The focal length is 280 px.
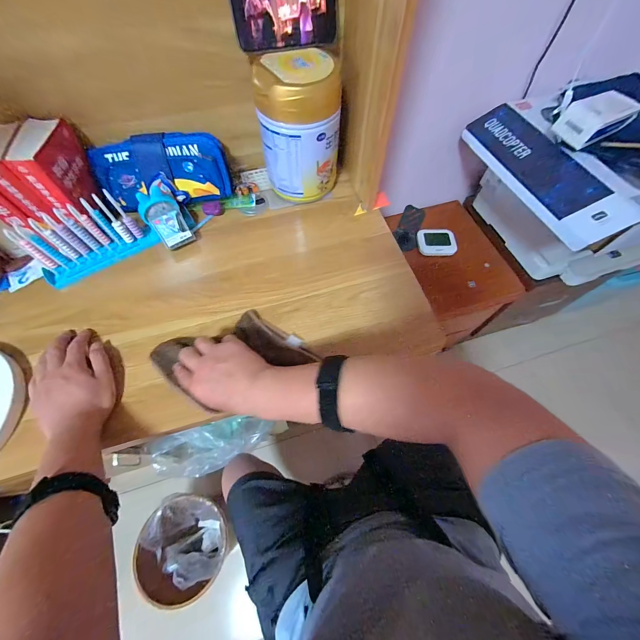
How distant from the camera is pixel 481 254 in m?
0.767

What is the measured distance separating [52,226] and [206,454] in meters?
0.567

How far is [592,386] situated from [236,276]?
70.67 inches

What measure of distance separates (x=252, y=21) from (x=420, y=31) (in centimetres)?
84.4

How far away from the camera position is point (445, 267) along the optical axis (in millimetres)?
824

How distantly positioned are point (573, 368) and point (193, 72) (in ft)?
6.582

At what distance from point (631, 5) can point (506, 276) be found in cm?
97.2

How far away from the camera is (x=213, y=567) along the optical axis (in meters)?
0.681

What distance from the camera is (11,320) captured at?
0.426 meters

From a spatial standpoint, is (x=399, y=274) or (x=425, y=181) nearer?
(x=399, y=274)

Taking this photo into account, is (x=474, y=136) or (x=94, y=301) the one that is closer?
(x=94, y=301)

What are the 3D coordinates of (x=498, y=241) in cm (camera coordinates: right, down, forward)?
(52.6, -23.1, 82.5)

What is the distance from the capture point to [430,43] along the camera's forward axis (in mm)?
907

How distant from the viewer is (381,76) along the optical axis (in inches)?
14.36

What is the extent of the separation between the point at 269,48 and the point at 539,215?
1.871ft

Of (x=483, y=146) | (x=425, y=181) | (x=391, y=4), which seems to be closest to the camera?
(x=391, y=4)

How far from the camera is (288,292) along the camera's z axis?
1.472 ft

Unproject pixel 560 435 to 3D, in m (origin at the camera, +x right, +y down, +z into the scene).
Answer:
(0.170, 0.082, 0.198)

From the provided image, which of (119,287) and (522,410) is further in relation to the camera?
(119,287)

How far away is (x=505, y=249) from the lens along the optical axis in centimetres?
80.8

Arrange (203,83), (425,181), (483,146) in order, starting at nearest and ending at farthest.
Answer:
(203,83)
(483,146)
(425,181)

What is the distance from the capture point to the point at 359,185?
52.8 centimetres

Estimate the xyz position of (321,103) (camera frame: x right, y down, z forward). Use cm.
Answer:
(0.3, -31.6, 40.8)
